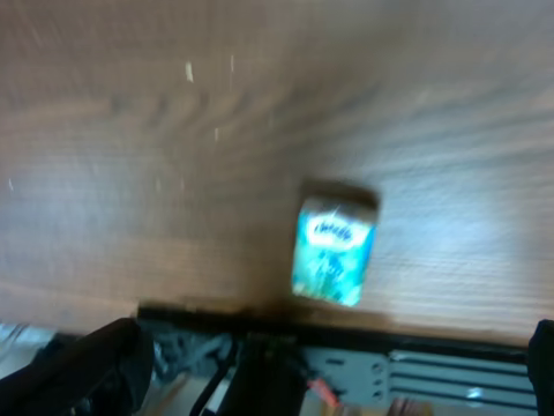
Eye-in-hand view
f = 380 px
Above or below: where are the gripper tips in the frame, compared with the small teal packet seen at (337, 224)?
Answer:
below
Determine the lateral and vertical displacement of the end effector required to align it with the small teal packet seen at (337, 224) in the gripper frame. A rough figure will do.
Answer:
right: 1 cm; down: 4 cm
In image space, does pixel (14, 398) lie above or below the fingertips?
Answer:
below
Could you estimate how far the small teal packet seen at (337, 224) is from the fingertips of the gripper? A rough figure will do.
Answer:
around 15 cm
